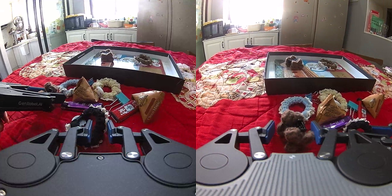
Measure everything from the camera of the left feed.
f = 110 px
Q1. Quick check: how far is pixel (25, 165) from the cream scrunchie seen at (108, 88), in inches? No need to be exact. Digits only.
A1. 9

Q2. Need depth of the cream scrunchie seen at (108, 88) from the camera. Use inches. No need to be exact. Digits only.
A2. 10

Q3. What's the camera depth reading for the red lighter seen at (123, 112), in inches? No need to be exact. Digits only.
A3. 7

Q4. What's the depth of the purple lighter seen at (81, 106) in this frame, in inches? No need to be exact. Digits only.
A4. 8

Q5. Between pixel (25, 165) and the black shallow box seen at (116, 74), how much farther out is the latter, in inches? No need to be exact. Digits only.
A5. 8

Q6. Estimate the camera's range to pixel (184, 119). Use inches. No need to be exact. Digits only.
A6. 6

